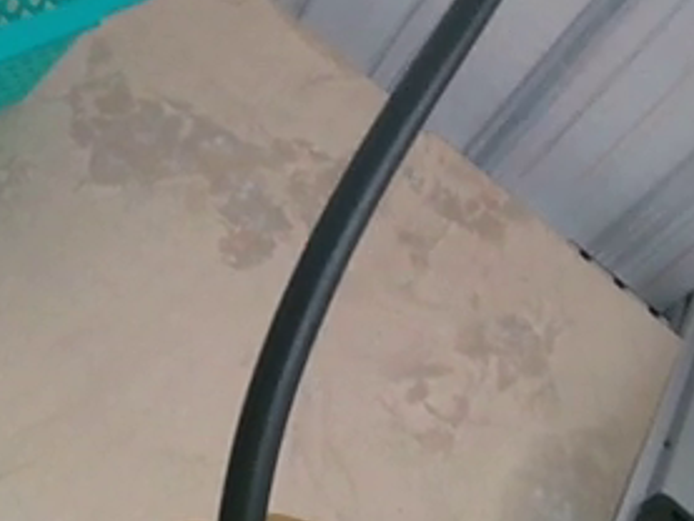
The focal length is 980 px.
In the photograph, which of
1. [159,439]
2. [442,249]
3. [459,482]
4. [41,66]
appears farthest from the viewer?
[442,249]

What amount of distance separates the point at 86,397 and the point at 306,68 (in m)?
0.31

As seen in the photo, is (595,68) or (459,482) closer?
(459,482)

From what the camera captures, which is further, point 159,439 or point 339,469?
point 339,469

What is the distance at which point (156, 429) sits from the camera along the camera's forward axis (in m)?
0.43

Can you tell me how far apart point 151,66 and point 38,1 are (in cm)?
9.7

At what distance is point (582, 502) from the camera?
0.54 m

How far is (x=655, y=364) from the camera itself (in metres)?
0.65

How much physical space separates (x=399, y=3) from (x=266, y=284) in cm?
29.8

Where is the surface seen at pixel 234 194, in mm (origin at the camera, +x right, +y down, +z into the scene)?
(-64, -38, 547)

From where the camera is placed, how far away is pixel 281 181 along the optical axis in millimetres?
573

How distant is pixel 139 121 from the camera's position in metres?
0.54

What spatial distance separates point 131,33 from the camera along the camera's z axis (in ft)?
1.92

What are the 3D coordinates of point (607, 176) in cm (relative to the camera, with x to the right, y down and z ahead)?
(18.2, -6.1, 71.9)

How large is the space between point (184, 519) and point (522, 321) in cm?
26.6

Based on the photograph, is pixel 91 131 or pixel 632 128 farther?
pixel 632 128

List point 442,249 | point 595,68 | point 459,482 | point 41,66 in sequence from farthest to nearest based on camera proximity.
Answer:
point 595,68
point 442,249
point 459,482
point 41,66

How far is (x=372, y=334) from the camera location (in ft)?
1.76

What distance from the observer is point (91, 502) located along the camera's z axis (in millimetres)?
398

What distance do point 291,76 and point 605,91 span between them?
217 mm

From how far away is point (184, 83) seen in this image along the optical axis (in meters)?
0.58

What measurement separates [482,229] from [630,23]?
6.63 inches

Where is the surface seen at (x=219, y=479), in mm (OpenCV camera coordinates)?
(-57, 97, 436)
